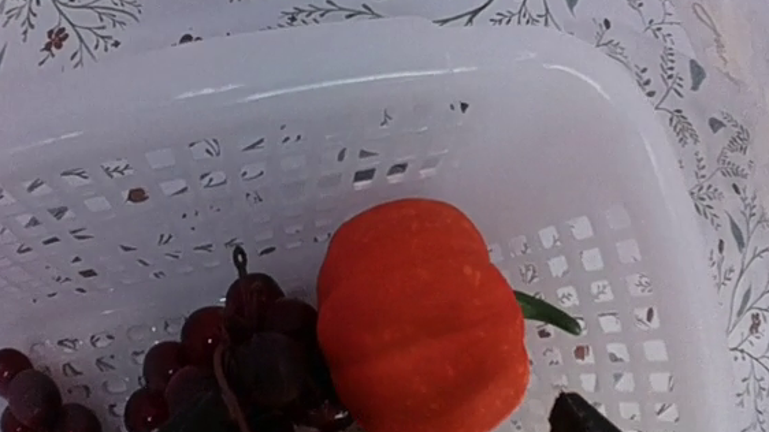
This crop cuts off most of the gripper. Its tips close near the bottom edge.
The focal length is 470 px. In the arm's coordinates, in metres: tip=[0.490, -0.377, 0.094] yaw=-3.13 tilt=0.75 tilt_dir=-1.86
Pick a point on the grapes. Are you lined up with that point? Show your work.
Grapes: pixel (246, 361)
Where the gripper would land if lowered straight down: (372, 407)
Gap right in the picture ~ -0.031 m
Gap up in the picture ~ 0.011 m
Picture right, in the arm's axes = (cos(yaw), sin(yaw)) = (cos(-3.13), sin(-3.13)) = (-1.000, -0.012)
Picture up, in the arm's axes = (-sin(yaw), cos(yaw)) = (0.012, -1.000)
Move = gap right * picture right + gap up * picture up = -0.031 * (-1.000, -0.012) + 0.011 * (0.012, -1.000) = (0.031, -0.011) m
Target = tip + move = (0.490, -0.377) + (0.031, -0.011) = (0.521, -0.388) m
Distance to move = sqrt(0.031**2 + (-0.011)**2) = 0.033 m
Lined up (within 0.02 m)? 0.033 >= 0.02, so no
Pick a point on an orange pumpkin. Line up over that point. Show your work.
Orange pumpkin: pixel (422, 320)
Where the gripper would land if lowered straight down: (372, 407)
Gap right in the picture ~ 0.010 m
Gap up in the picture ~ 0.022 m
Picture right, in the arm's axes = (cos(yaw), sin(yaw)) = (cos(-3.13), sin(-3.13)) = (-1.000, -0.012)
Picture up, in the arm's axes = (-sin(yaw), cos(yaw)) = (0.012, -1.000)
Move = gap right * picture right + gap up * picture up = 0.010 * (-1.000, -0.012) + 0.022 * (0.012, -1.000) = (-0.010, -0.022) m
Target = tip + move = (0.490, -0.377) + (-0.010, -0.022) = (0.480, -0.399) m
Distance to move = sqrt((-0.010)**2 + (-0.022)**2) = 0.024 m
Lined up before the move (within 0.02 m)? 0.024 >= 0.02, so no
